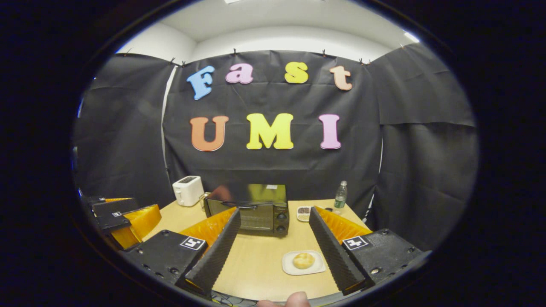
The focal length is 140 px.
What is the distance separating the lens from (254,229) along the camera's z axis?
1.653 ft

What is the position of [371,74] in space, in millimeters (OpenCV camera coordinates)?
(984, -946, 838)

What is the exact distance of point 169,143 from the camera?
848mm

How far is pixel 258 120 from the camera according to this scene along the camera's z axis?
1009 mm

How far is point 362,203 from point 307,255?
88.2 centimetres

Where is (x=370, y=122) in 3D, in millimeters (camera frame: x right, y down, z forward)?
(826, -339, 913)

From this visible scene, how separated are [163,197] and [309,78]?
65.74 inches

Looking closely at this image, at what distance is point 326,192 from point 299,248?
65.7 cm

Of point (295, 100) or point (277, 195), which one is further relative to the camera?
point (295, 100)

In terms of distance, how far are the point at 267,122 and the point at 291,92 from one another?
344 mm

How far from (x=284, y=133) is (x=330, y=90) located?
58.6 centimetres

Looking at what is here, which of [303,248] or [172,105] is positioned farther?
[172,105]

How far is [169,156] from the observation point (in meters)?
0.86

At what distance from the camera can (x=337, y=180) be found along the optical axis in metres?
0.98

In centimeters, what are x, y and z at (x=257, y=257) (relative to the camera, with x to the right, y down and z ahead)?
(-6.1, 42.3, 37.0)

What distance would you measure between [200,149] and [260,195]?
2.341 ft

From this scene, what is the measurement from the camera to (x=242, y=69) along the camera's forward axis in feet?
2.97

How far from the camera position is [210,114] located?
37.78 inches

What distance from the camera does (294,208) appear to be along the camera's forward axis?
75.1 centimetres

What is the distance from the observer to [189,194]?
0.67 m
